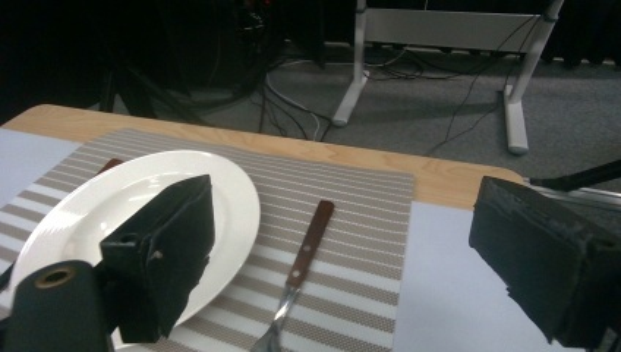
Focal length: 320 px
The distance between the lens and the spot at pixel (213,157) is 354 millimeters.
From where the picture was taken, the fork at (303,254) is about 292 millimeters away.
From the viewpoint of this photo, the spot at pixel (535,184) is 1144 millimeters away.
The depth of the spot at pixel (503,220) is 81 millimeters.
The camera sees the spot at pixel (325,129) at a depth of 1497 millimeters.
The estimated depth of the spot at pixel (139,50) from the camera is 1438 millimeters.
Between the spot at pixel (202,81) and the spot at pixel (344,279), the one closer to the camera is the spot at pixel (344,279).
